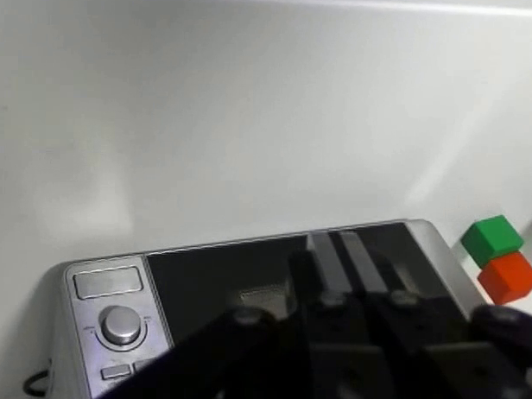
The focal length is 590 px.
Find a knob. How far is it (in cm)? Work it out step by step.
Location: (122, 326)
Endpoints: (118, 305), (125, 346)
Apparent size = √((125 - 118)² + (346 - 305)²) = 42 px
True size ≈ 3.5 cm
Distance from the camera = focal length × true size / apparent size = 590 × 3.5 / 42 = 49.2 cm
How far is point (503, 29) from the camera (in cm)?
50.9
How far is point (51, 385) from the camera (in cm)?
67.0
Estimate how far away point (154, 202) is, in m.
0.53
